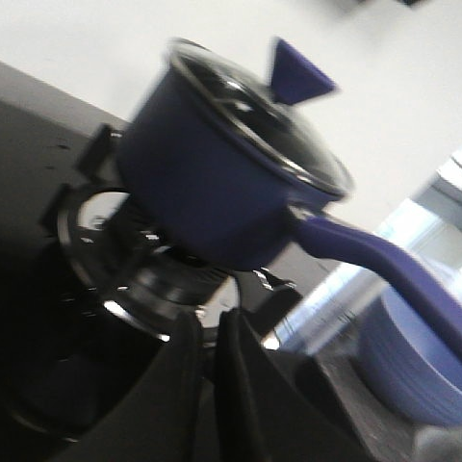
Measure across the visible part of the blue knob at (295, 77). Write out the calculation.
Physical span ≈ 3.6 cm
Opposite edges: (275, 101), (309, 61)
Span in the image = sqrt((309 - 275)^2 + (101 - 61)^2) = 52 px
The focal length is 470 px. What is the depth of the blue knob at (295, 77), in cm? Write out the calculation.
Distance from the camera = focal length * physical span / span in the image = 470 * 3.6 / 52 = 32.5 cm
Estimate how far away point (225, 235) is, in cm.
29.9
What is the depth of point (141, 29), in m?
0.538
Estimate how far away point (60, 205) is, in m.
0.376
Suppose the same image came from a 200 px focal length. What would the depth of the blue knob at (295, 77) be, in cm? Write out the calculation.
Distance from the camera = focal length * physical span / span in the image = 200 * 3.6 / 52 = 13.8 cm
